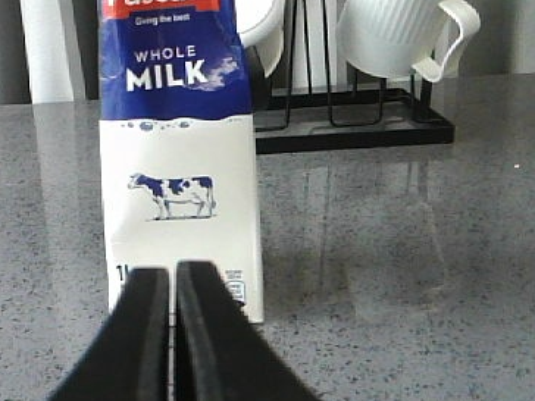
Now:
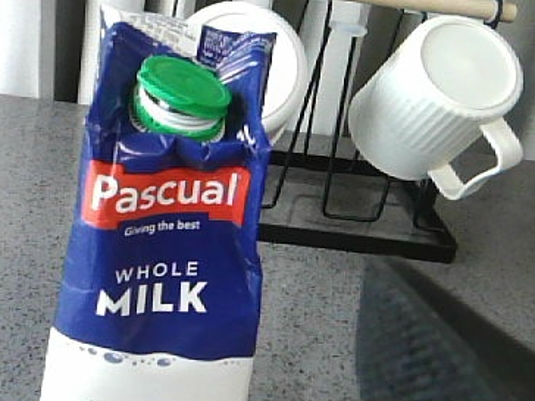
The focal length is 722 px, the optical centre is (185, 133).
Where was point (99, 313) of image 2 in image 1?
[129, 89]
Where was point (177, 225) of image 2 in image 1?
[173, 18]
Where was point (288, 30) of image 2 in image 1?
out of view
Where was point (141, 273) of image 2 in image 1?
[154, 56]
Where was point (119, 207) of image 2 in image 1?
[127, 1]
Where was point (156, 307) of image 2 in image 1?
[170, 83]
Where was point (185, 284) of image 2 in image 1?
[188, 63]
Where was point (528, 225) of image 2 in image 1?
[522, 112]
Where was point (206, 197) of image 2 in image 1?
out of view
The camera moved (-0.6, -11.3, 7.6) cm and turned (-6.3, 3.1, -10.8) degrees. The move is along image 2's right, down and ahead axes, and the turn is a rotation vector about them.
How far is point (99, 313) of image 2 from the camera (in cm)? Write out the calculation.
Match in image 1: (129, 89)
Lens distortion: small
Without the rotation = (129, 89) rotated by (6.3, -3.1, 10.8) degrees = (106, -5)
Disparity in y = -5 - 313 = -318 px
Pixels from centre = -5 - 133 = -138 px
Depth = (focal length * move down - pixels from centre * move ahead) / disparity = (722 * (-11.3) - (-138) * 7.6) / (-318) = (-8158.6 - (-1048.8)) / (-318) = -7109.8 / (-318) = 22.4 cm
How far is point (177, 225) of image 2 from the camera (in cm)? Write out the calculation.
Match in image 1: (173, 18)
Lens distortion: small
Without the rotation = (173, 18) rotated by (6.3, -3.1, 10.8) degrees = (163, -69)
Disparity in y = -69 - 225 = -294 px
Pixels from centre = -69 - 133 = -202 px
Depth = (focal length * move down - pixels from centre * move ahead) / disparity = (722 * (-11.3) - (-202) * 7.6) / (-294) = (-8158.6 - (-1535.2)) / (-294) = -6623.4 / (-294) = 22.5 cm
